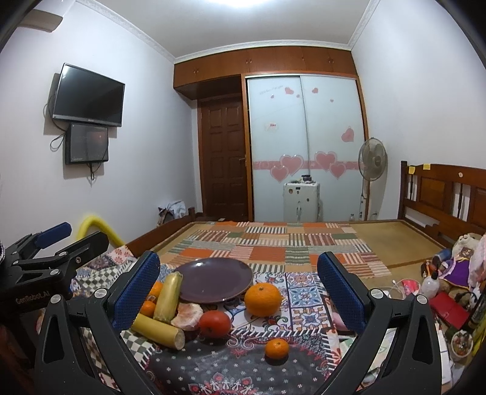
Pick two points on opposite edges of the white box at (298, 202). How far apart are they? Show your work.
Real span ≈ 36.6 cm
Edge pixels: (283, 202), (319, 202)
Span in pixels = 319 - 283 = 36 px
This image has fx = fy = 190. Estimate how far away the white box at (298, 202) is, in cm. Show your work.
Distance = focal length * real span / span in pixels = 190 * 36.6 / 36 = 193.2 cm
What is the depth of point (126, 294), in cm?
7.1
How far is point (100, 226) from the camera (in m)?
1.20
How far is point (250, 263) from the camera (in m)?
0.87
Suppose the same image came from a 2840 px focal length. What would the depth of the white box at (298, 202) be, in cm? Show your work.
Distance = focal length * real span / span in pixels = 2840 * 36.6 / 36 = 2887.3 cm
